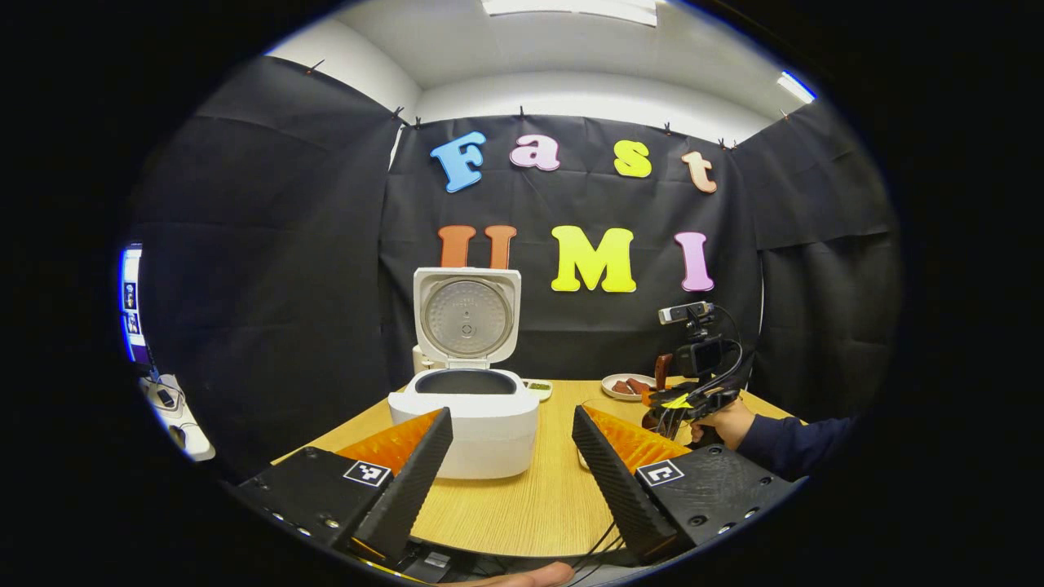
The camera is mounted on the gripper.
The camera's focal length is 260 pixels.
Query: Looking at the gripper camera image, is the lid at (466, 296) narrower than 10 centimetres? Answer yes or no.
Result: no
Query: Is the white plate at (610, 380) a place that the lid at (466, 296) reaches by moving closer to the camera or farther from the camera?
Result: farther
